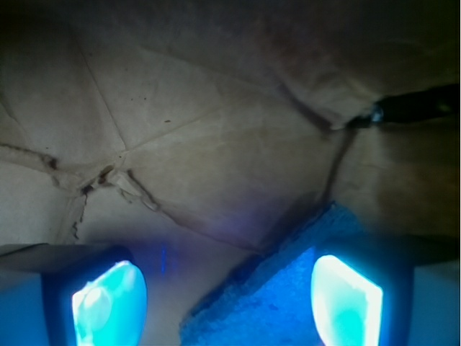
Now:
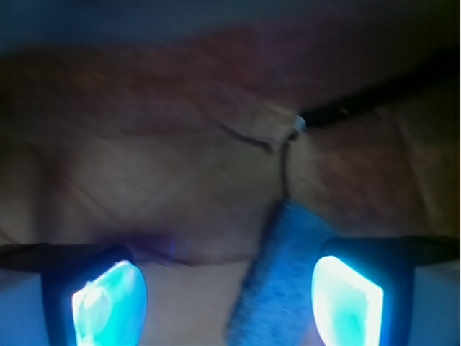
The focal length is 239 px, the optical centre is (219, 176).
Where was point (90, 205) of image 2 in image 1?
[100, 112]
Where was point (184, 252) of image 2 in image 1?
[178, 208]
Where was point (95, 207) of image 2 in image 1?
[104, 116]
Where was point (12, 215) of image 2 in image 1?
[19, 88]
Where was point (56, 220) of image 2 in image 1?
[58, 112]
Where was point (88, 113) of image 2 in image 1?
[139, 14]
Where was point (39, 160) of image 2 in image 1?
[70, 44]
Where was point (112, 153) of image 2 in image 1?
[146, 66]
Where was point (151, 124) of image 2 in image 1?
[202, 52]
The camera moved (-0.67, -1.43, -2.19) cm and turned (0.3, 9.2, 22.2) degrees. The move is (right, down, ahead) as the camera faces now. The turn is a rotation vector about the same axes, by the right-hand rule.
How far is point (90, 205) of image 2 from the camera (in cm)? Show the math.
Match in image 1: (100, 112)
Lens distortion: small
Corrected for the turn = (100, 112) rotated by (-0.3, -9.2, -22.2) degrees = (31, 169)
Disparity in x = 31 - 90 = -59 px
Pixels from centre = 31 - 219 = -188 px
Depth = (focal length · move right - pixels from centre · move ahead) / disparity = (239 · (-0.67) - (-188) · (-2.19)) / (-59) = (-160.13 - 411.72) / (-59) = -571.85 / (-59) = 9.7 cm
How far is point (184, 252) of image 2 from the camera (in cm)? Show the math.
Match in image 1: (178, 208)
Lens distortion: small
Corrected for the turn = (178, 208) rotated by (-0.3, -9.2, -22.2) degrees = (154, 232)
Disparity in x = 154 - 184 = -30 px
Pixels from centre = 154 - 219 = -65 px
Depth = (focal length · move right - pixels from centre · move ahead) / disparity = (239 · (-0.67) - (-65) · (-2.19)) / (-30) = (-160.13 - 142.35) / (-30) = -302.48 / (-30) = 10.1 cm
